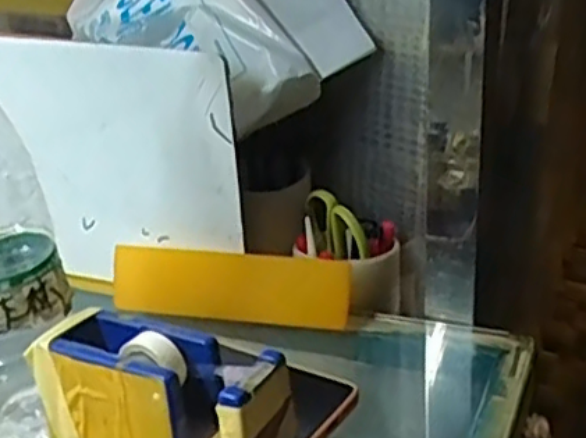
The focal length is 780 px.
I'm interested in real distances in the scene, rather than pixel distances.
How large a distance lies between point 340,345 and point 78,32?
350 mm

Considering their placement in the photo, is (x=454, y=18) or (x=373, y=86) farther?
(x=373, y=86)

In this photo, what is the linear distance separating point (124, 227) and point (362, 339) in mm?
215

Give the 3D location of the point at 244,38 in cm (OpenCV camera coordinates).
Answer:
(-3.6, -13.4, 58.7)

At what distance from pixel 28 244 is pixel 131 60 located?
0.530 ft

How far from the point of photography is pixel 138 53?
553mm

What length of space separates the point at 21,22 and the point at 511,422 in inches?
24.37

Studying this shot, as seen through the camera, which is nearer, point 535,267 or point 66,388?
point 66,388

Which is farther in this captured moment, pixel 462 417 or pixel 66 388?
pixel 462 417

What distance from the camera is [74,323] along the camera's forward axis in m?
0.428

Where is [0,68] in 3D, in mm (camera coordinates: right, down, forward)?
(-223, -114, 606)

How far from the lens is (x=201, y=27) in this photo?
0.596 m

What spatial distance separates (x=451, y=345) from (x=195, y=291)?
0.644 ft

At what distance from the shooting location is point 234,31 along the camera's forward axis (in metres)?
0.589

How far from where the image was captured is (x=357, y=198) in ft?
2.219

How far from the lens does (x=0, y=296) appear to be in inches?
16.40

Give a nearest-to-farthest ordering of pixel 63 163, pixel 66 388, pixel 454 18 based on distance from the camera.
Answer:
pixel 66 388, pixel 454 18, pixel 63 163

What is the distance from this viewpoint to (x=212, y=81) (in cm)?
53.9

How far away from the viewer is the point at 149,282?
608mm

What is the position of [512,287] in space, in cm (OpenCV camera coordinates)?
(18.0, 5.6, 63.7)

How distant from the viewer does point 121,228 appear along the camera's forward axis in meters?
0.642

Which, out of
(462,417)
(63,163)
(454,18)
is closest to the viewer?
(454,18)

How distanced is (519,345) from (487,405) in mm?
82
